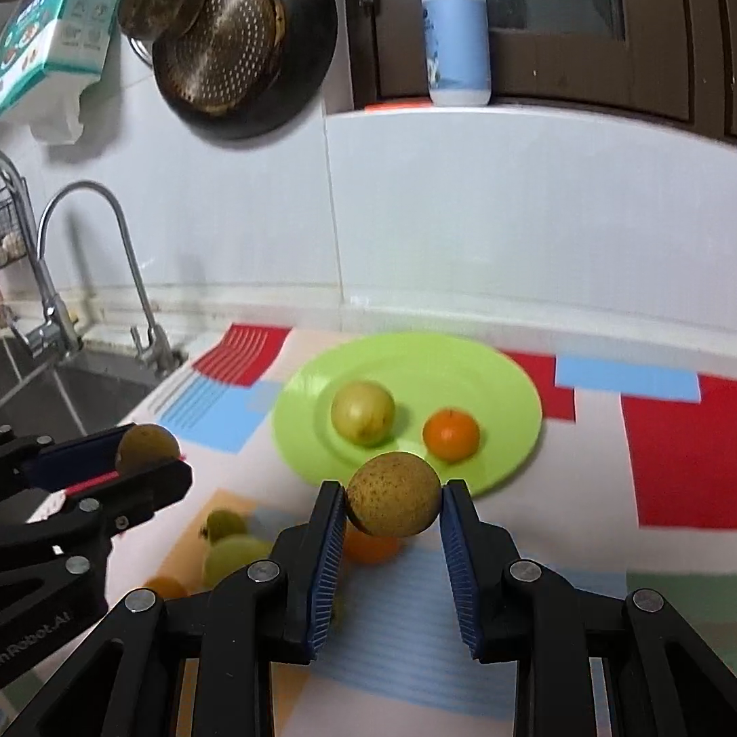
Question: Suppose you set the speckled yellow-brown fruit at (392, 493) and the yellow fruit at (361, 410) one over the other. Which one could fully conceal the other beneath it, the speckled yellow-brown fruit at (392, 493) or the yellow fruit at (361, 410)?
Answer: the yellow fruit

Question: When carrying the speckled yellow-brown fruit at (392, 493) past obstacles, does the arm need less clearance than with the yellow fruit at (361, 410)?
Answer: yes

